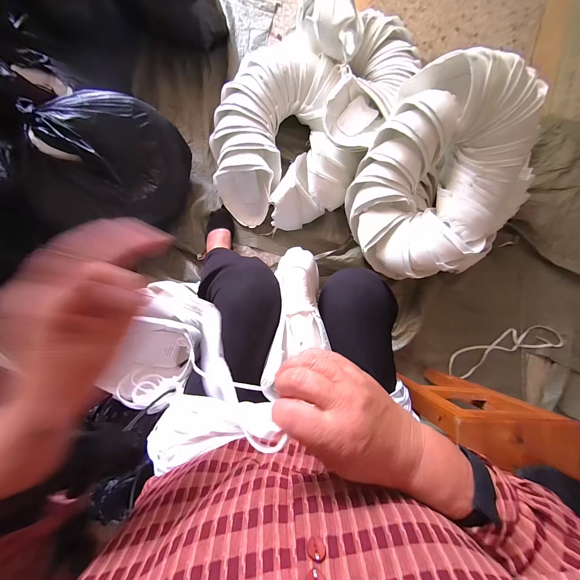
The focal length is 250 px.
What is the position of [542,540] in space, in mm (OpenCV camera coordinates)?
(213, 211, 210)

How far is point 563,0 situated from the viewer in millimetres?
973

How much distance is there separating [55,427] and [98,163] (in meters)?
0.634

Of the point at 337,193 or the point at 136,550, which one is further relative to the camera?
the point at 337,193

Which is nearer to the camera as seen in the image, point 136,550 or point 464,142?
point 136,550

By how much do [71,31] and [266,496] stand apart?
117.3cm

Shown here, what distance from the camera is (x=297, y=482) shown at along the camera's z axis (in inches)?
8.38

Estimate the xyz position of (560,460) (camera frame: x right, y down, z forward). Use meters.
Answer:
(0.459, 0.290, 0.422)

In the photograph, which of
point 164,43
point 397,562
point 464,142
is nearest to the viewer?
point 397,562

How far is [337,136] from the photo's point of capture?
2.342 feet

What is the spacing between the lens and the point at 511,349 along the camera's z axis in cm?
90.5

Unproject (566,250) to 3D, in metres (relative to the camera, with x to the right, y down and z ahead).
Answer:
(1.024, -0.147, 0.923)

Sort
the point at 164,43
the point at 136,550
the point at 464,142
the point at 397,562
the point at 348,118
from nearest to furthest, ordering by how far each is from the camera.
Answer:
1. the point at 397,562
2. the point at 136,550
3. the point at 464,142
4. the point at 348,118
5. the point at 164,43

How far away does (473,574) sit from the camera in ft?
0.544

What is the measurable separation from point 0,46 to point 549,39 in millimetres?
1814

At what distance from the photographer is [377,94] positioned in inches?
27.80

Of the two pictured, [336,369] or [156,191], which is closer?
[336,369]

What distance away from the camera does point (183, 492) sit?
23.8 cm

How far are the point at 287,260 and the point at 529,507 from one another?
1.204 feet

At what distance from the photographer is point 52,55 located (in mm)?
698

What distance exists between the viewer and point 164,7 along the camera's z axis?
0.754 metres

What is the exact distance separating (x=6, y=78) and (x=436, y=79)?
104.4 centimetres

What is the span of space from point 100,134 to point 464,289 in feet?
3.772
